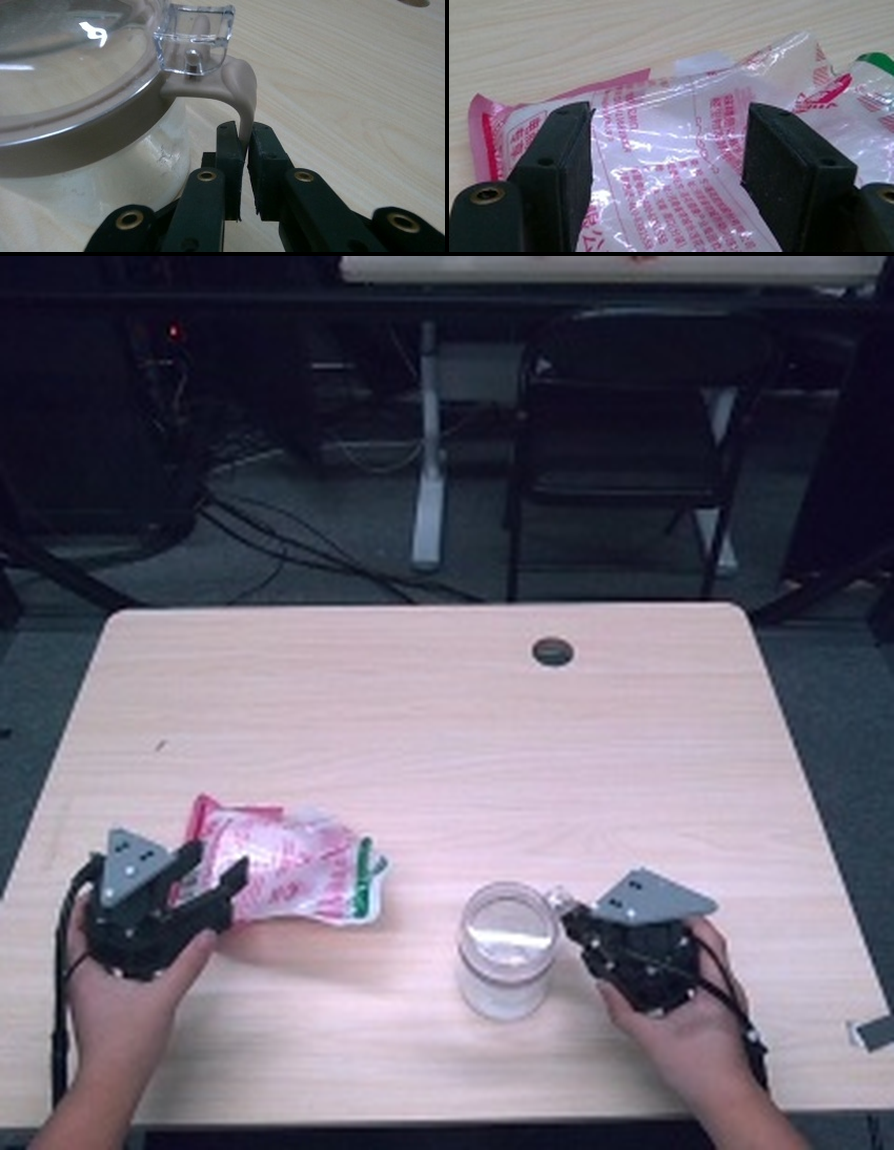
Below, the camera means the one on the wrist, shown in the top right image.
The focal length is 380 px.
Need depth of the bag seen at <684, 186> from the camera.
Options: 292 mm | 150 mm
150 mm
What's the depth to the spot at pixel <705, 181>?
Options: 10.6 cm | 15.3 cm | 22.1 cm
15.3 cm
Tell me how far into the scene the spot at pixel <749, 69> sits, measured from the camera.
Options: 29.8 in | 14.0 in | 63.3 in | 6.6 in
6.6 in
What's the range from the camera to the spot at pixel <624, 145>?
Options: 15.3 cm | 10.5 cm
15.3 cm
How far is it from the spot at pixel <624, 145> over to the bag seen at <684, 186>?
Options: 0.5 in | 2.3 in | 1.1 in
1.1 in
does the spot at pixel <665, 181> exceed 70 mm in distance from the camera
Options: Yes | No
Yes
